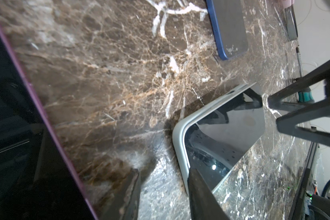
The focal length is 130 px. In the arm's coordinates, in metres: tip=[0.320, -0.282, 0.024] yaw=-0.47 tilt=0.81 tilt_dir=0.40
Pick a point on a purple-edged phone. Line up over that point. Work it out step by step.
Purple-edged phone: pixel (6, 104)
Going straight down, the gripper lands at: (152, 171)
Error right in the picture: about -0.079 m
Error up in the picture: about 0.045 m
Picture right, in the arm's axes = (cos(yaw), sin(yaw)) = (cos(-0.47), sin(-0.47)) = (0.892, -0.453)
Picture up, in the arm's axes = (-sin(yaw), cos(yaw)) = (0.453, 0.892)
Move = error right * picture right + error up * picture up = -0.079 * (0.892, -0.453) + 0.045 * (0.453, 0.892) = (-0.050, 0.076) m
New position = tip + move = (0.320, -0.282) + (-0.050, 0.076) = (0.270, -0.206) m
Distance to move = sqrt((-0.050)^2 + 0.076^2) = 0.091 m
Lined up already (within 0.02 m)? 0.091 >= 0.02, so no
